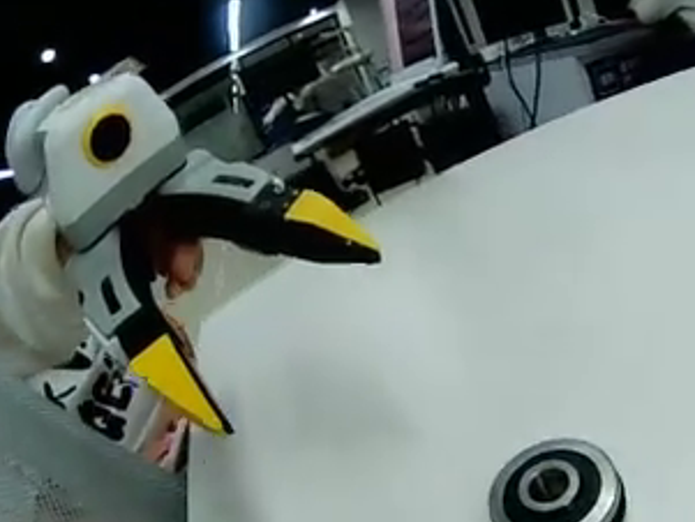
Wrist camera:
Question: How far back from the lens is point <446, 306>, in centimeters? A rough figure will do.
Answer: 30 centimeters from the camera.

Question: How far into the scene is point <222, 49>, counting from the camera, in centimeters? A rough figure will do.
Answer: Point <222, 49> sits about 463 centimeters away.

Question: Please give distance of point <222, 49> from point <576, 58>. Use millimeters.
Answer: approx 3946 millimeters

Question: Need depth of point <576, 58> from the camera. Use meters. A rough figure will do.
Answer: Depth: 1.66 meters.

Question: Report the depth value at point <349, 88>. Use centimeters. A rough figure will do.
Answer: It's about 364 centimeters away.

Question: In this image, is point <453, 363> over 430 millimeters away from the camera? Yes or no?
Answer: no

